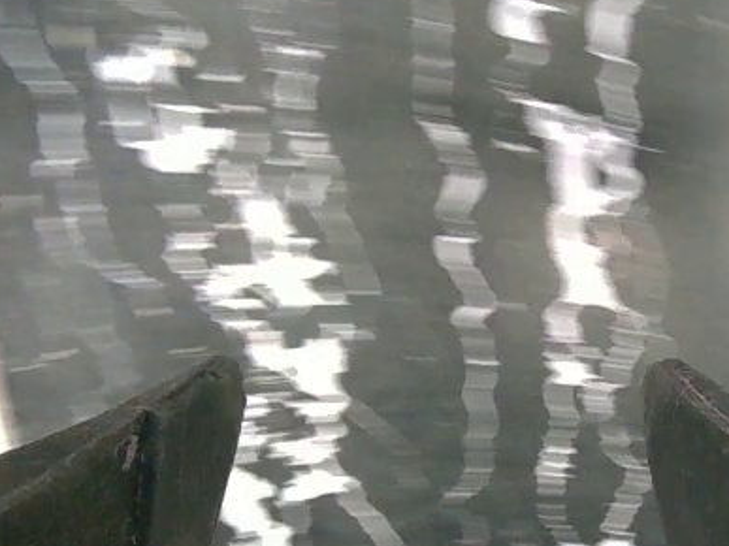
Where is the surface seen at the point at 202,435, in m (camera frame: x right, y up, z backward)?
(-0.025, -0.026, -0.133)

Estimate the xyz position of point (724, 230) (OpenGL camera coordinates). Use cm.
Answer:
(10.3, 1.2, -22.2)

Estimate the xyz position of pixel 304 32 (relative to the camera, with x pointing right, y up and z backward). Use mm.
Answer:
(-17, 70, -244)

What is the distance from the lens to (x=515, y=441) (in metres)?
0.269

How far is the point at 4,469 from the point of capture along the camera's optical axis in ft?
0.321

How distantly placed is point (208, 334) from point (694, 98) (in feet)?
0.586

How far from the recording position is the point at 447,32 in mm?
229

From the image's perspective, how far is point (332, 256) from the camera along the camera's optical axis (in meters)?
0.267

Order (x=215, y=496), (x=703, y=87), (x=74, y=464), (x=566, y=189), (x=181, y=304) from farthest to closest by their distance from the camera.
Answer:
(x=181, y=304)
(x=566, y=189)
(x=703, y=87)
(x=215, y=496)
(x=74, y=464)

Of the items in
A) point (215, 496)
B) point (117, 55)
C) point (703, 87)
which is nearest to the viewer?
point (215, 496)

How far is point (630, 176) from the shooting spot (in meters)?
0.226

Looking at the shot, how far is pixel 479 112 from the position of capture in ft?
0.769

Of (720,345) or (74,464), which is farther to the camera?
(720,345)

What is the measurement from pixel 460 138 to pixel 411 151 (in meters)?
0.016

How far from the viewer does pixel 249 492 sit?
0.315 metres

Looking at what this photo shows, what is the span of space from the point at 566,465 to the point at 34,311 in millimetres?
199

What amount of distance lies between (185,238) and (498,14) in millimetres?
128

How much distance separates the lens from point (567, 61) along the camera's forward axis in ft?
0.724

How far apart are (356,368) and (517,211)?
3.12 inches

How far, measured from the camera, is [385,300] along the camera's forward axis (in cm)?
26.6

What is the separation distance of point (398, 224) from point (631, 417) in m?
0.096

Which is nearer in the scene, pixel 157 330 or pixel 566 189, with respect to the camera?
pixel 566 189
